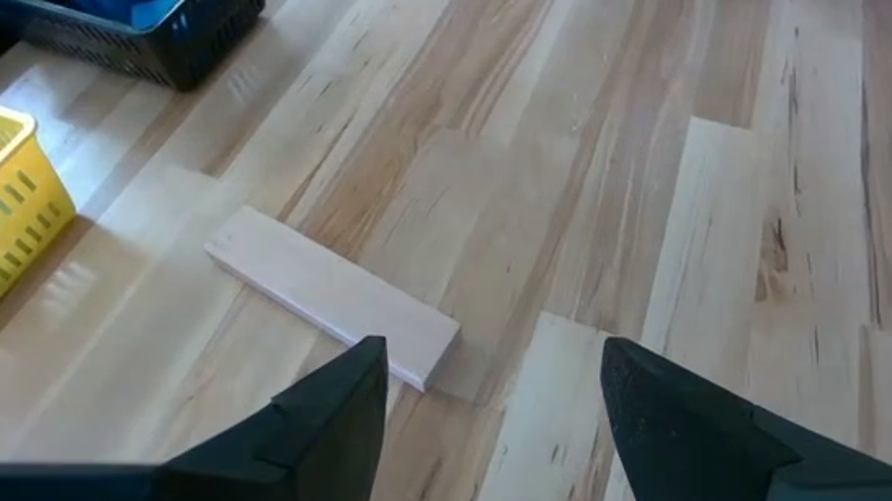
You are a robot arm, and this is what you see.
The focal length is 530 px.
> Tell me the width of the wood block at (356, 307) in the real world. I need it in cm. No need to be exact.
Best guess: 3 centimetres.
